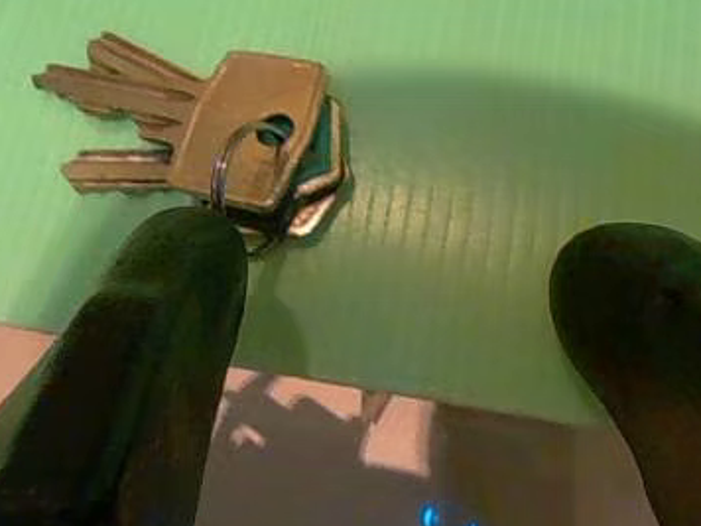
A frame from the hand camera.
- Does the spot at (416,387) fall at a range of less than 0.2 meters from the camera? Write 1 for yes and 0 for no.
- 1
- depth from camera for the spot at (97,12)
Answer in a sentence.
- Its depth is about 0.133 meters.
- Quick one: depth of the spot at (54,192)? Tell me briefly.
- Depth: 0.125 meters.
- Is the distance from the camera to the spot at (302,4) greater than the distance to the spot at (570,328)? Write 1 for yes and 0 for no.
- 1
- Tell me the distance from the viewpoint to the spot at (483,164). Tell me briefly.
- Close to 0.116 meters.
- Report the depth value at the spot at (343,337). Tell me briefly.
- 0.113 meters.
